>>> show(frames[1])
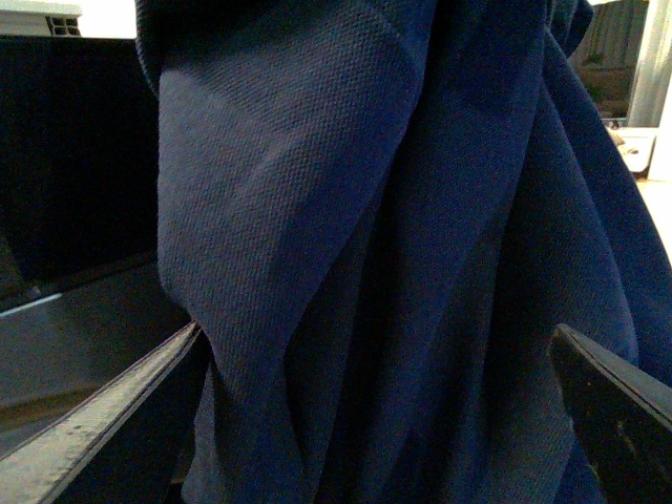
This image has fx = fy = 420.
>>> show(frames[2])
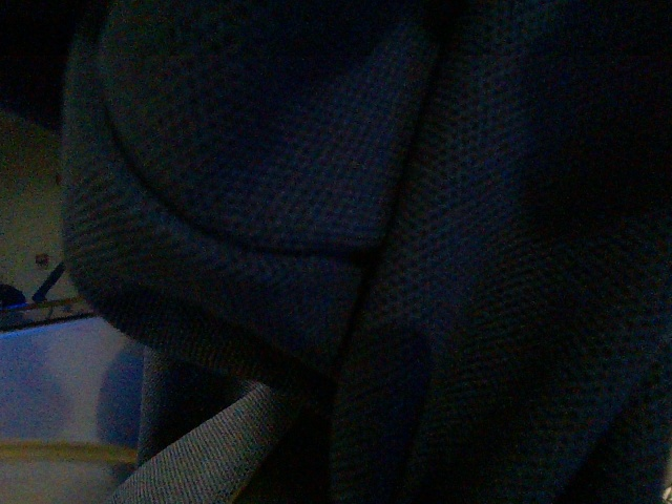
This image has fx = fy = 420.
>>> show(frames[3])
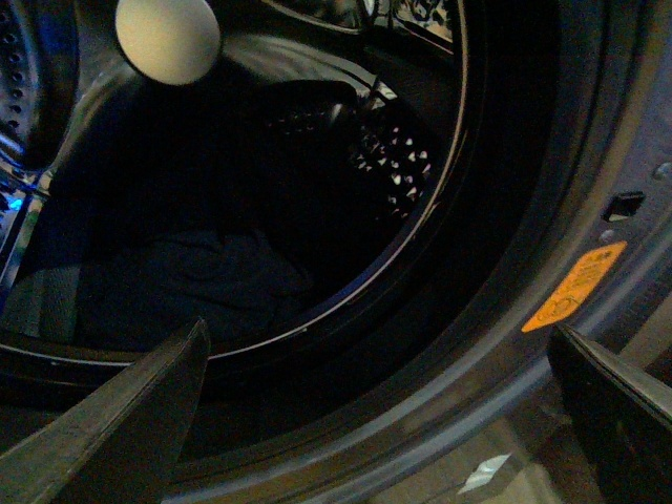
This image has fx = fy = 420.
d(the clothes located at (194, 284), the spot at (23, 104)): 33.8 cm
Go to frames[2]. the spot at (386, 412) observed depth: 5.7 cm
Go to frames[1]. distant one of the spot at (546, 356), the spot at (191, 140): the spot at (546, 356)
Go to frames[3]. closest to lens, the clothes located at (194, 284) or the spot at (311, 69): the clothes located at (194, 284)
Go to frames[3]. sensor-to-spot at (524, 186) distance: 20.2 cm
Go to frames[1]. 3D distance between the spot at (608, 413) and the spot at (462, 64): 8.2 cm
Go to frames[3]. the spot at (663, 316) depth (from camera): 26.5 cm
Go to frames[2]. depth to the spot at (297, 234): 5.3 cm
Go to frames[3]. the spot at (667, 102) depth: 15.3 cm
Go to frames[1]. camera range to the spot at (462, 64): 9.9 cm
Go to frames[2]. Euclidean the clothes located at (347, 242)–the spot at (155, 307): 3.0 cm
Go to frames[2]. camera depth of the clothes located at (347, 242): 5.6 cm
